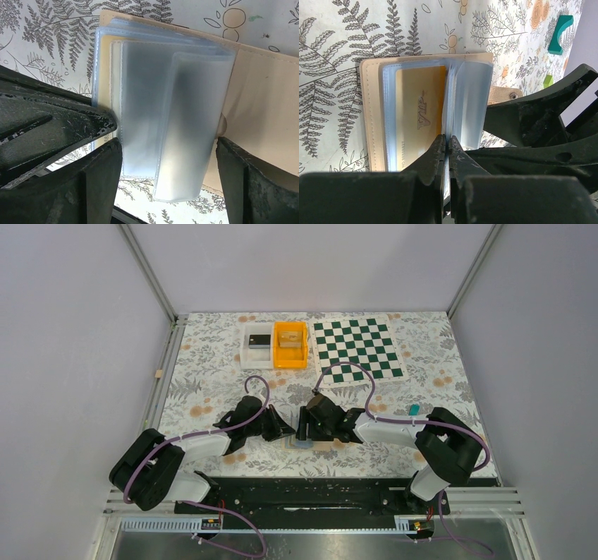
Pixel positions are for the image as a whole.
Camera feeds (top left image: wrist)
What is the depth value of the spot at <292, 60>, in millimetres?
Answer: 121 millimetres
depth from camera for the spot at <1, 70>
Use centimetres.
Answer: 14 centimetres
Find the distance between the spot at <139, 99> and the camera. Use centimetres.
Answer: 13 centimetres
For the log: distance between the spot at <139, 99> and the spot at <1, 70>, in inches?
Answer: 3 inches
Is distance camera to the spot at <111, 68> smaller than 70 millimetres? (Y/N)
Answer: N
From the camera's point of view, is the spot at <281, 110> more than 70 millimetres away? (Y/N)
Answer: Y
